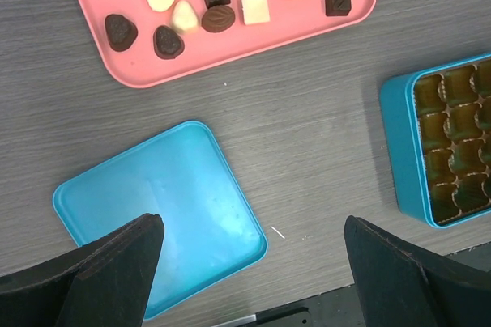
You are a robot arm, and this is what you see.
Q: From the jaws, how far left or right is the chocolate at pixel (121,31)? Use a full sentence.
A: I need to move sideways to line up with the chocolate at pixel (121,31), and the move is 13.1 centimeters left.
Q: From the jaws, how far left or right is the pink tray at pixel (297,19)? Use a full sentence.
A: I need to move sideways to line up with the pink tray at pixel (297,19), and the move is 4.8 centimeters right.
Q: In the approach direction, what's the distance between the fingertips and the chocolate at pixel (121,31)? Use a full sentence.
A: Along the tool axis, the chocolate at pixel (121,31) sits beyond the tool tip by 23.2 centimeters.
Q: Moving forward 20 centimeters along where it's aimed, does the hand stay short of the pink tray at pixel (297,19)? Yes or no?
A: Yes
